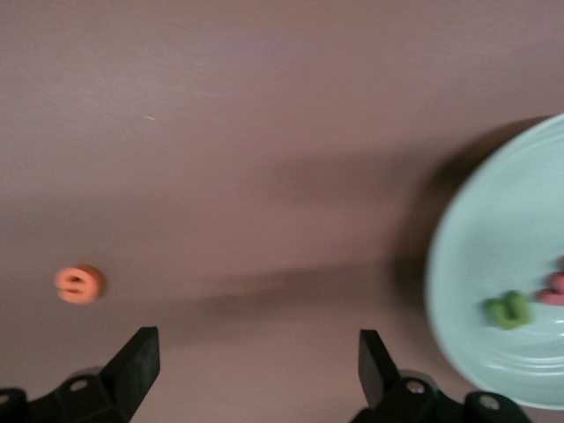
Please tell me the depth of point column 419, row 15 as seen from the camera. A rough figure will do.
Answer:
192 mm.
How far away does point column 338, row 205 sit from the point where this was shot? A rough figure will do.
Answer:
220 mm.
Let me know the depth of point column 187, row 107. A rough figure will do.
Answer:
205 mm.
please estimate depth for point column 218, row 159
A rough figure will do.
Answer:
213 mm.
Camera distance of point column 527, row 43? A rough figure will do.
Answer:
196 mm.
